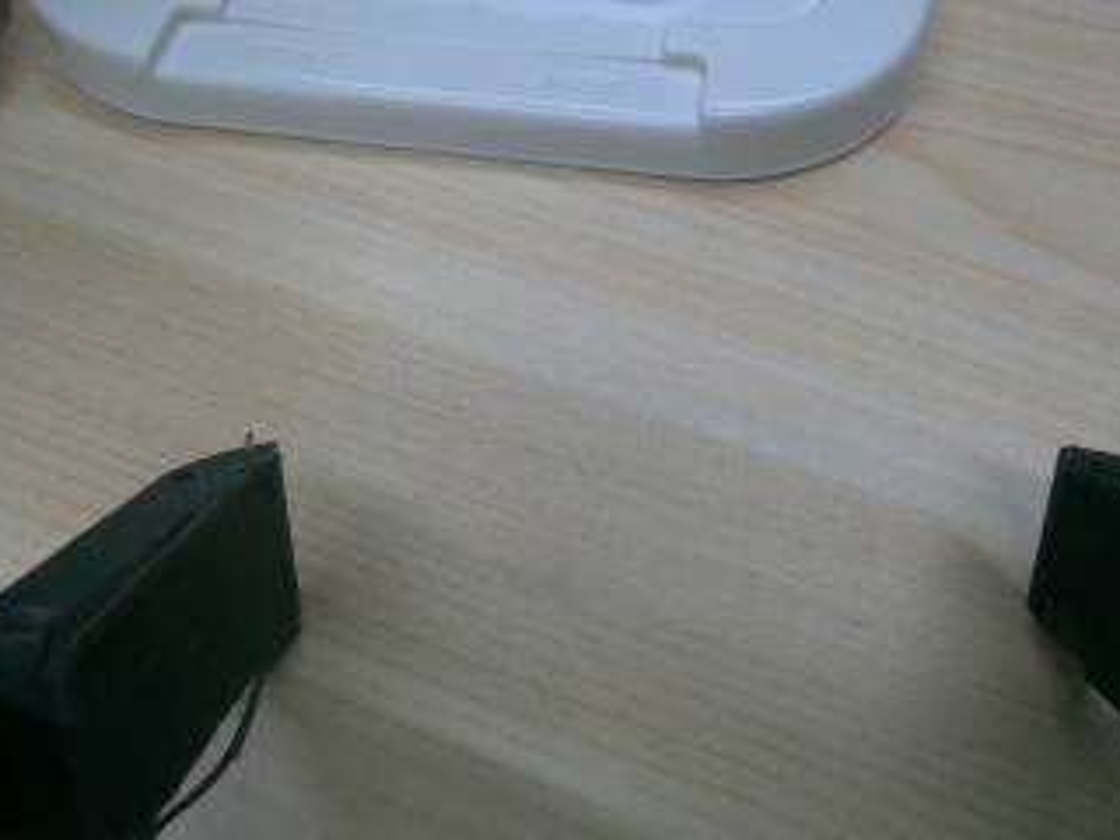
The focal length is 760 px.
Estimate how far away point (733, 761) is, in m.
0.089
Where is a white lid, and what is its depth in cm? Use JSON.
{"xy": [519, 68], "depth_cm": 12.9}
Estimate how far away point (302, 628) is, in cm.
9.7
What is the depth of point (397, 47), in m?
0.132
